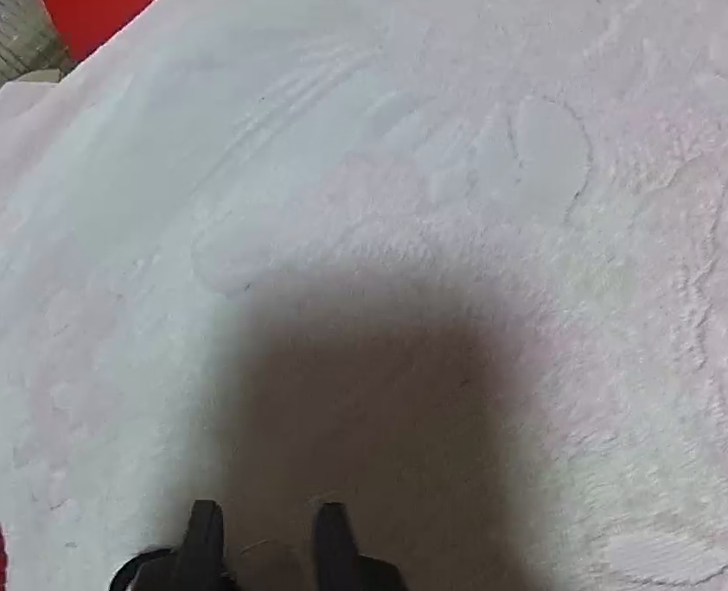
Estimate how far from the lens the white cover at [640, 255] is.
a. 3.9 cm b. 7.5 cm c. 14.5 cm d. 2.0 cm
c

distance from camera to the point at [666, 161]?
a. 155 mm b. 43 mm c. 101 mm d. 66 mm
a

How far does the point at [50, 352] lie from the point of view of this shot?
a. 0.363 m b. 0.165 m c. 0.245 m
c

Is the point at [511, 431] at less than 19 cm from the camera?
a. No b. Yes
b

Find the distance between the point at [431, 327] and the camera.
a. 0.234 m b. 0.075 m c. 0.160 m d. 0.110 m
c

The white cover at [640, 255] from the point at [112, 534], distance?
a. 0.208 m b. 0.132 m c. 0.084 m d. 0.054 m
a

